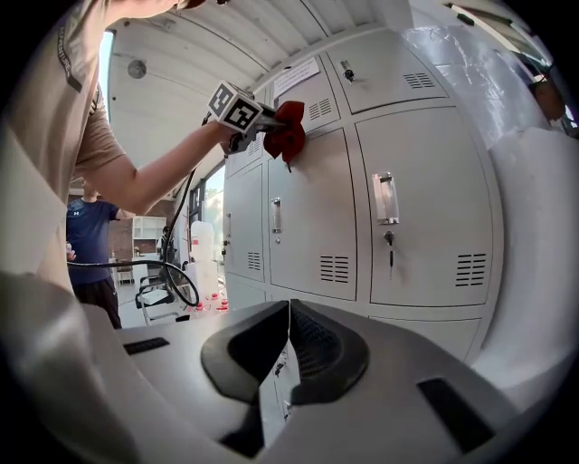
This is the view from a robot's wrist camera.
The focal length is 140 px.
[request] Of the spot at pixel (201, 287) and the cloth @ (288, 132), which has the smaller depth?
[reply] The cloth @ (288, 132), I think.
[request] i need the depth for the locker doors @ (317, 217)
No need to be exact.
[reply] About 33 centimeters from the camera.
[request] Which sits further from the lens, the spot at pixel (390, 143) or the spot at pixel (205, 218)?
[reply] I think the spot at pixel (205, 218).
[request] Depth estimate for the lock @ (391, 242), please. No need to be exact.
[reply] Somewhere near 21 centimeters.
